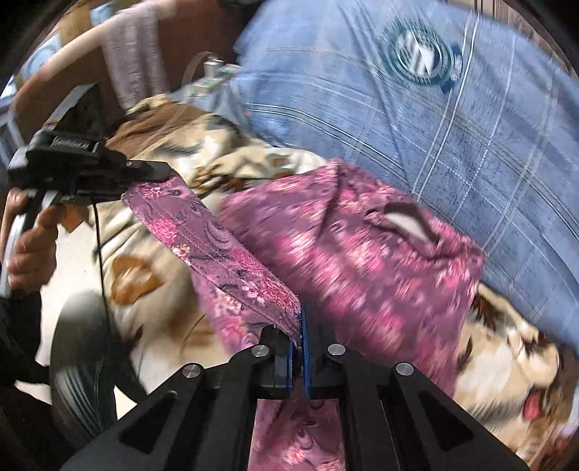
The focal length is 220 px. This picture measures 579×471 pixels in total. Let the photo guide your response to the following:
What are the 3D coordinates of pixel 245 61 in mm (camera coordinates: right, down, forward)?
(-126, -500, 426)

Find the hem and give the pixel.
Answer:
[217, 246]

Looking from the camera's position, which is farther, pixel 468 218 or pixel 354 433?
pixel 468 218

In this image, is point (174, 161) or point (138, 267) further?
point (174, 161)

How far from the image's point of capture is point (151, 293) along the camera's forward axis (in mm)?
289

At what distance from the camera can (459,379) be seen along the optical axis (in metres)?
0.203

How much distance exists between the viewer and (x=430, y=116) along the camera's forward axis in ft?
0.816

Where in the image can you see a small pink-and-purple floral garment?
(355, 246)

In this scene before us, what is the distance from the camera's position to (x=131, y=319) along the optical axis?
27.1cm

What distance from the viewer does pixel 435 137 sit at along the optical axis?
0.258 meters

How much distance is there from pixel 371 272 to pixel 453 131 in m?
0.252

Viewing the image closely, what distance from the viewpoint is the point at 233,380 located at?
61mm

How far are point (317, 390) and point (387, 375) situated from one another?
0.082 ft

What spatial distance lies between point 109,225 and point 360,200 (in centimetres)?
49.3

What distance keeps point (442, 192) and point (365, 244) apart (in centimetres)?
15.9

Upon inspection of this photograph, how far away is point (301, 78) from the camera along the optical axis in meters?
0.368

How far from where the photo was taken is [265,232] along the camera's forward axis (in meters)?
0.302

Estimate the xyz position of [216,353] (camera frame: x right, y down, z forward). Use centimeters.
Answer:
(-9.5, 13.0, 24.3)

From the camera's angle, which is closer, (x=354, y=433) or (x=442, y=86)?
(x=354, y=433)
